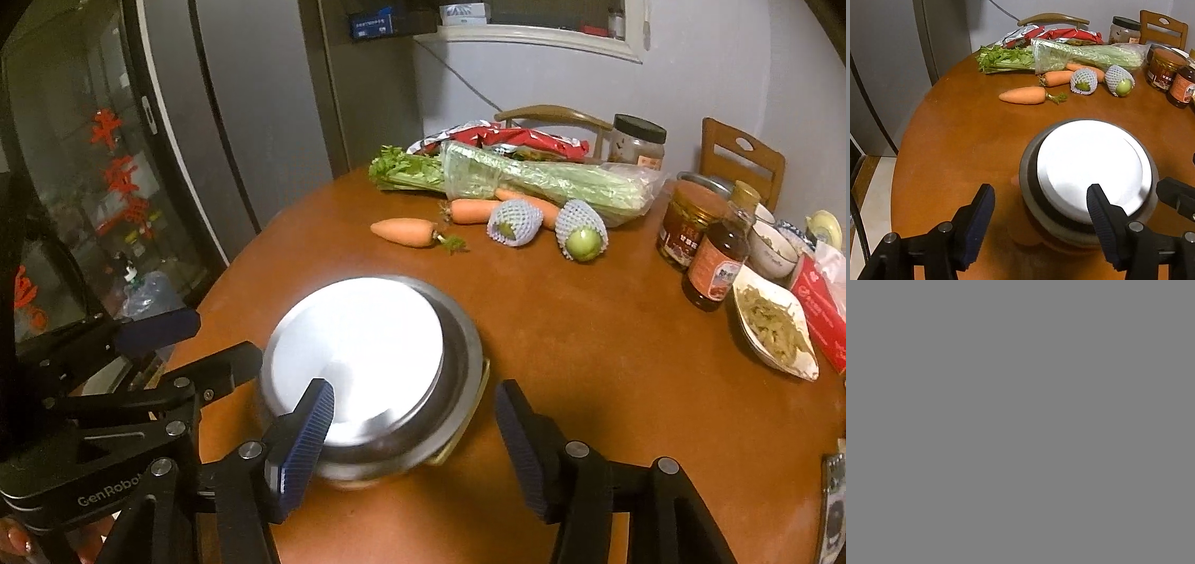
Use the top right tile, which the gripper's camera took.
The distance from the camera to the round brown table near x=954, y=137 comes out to 32.1 cm.
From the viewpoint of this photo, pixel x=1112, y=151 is 17.4 cm away.
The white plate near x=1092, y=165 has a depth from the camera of 16.7 cm.
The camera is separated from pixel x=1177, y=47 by 94.9 cm.
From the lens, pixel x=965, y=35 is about 117.0 cm away.
